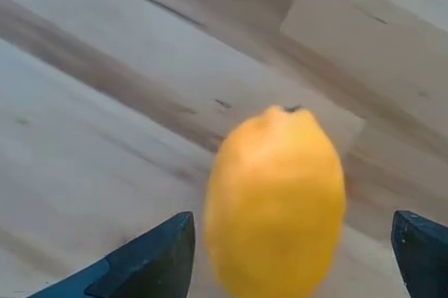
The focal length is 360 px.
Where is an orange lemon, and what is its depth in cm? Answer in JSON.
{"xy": [276, 209], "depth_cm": 11.0}
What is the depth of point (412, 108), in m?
0.14
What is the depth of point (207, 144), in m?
0.16
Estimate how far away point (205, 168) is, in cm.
16.0
